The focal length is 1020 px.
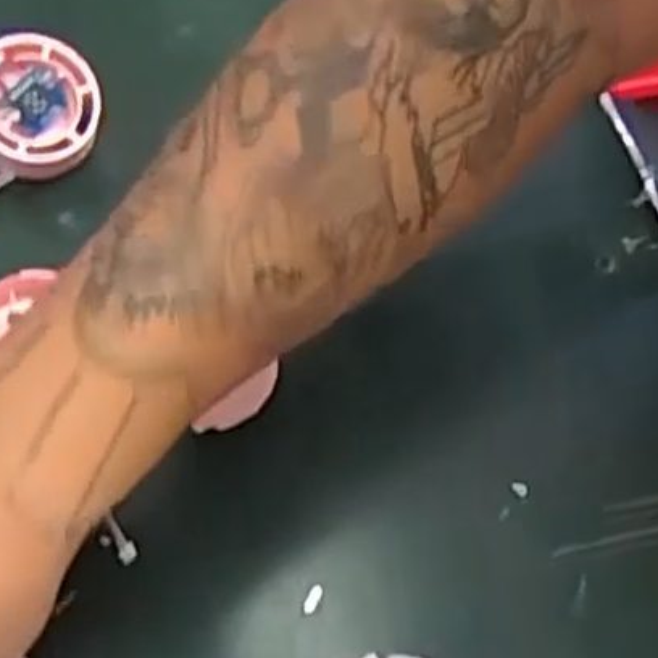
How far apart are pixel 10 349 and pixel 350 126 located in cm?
11.6

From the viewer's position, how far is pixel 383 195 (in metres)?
0.30

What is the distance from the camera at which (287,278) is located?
0.30 meters

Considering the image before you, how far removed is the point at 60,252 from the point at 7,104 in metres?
0.07

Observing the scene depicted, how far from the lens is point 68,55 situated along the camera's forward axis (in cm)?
45.3

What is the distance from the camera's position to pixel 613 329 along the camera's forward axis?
0.42 m

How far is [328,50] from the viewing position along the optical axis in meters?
0.30

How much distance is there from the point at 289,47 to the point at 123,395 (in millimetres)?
111

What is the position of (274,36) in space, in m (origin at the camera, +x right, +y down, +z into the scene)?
(-0.016, -0.086, 0.309)

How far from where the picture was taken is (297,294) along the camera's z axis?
303 millimetres

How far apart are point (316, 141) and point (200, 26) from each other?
222mm

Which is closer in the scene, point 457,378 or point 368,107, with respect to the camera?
point 368,107

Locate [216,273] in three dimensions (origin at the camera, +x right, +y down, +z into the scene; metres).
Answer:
(-0.031, -0.015, 0.288)

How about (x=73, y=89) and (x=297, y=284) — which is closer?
(x=297, y=284)

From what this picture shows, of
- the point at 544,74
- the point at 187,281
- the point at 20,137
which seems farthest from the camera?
the point at 20,137

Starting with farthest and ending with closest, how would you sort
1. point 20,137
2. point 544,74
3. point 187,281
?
point 20,137 → point 544,74 → point 187,281

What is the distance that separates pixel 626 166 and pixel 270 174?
0.675 feet

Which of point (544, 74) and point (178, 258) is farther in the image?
point (544, 74)

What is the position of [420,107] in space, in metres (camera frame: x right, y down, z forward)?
(0.027, -0.064, 0.302)

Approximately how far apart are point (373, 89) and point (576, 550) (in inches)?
7.14

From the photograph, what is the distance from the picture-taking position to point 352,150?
296 mm

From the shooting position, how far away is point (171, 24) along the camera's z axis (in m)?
0.49

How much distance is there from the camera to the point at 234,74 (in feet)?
1.02
